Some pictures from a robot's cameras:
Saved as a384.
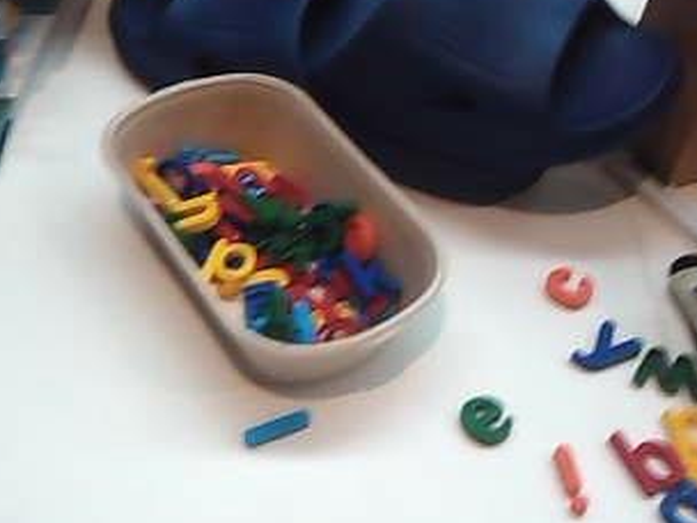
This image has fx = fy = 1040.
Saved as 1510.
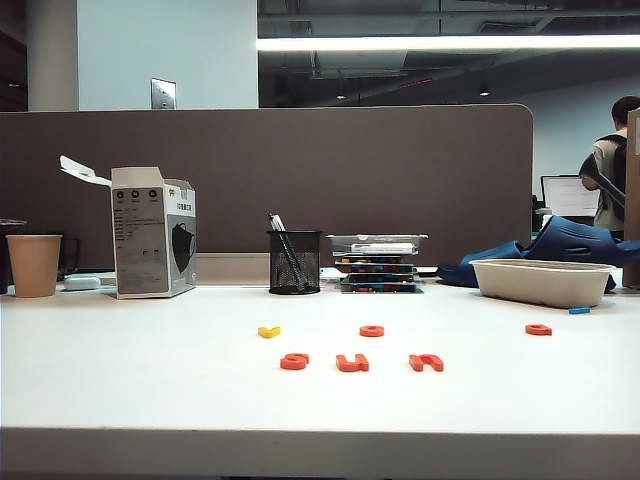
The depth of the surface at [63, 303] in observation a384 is 503 mm.
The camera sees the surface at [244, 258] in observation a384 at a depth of 516 mm.
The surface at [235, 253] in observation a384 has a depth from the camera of 517 mm.
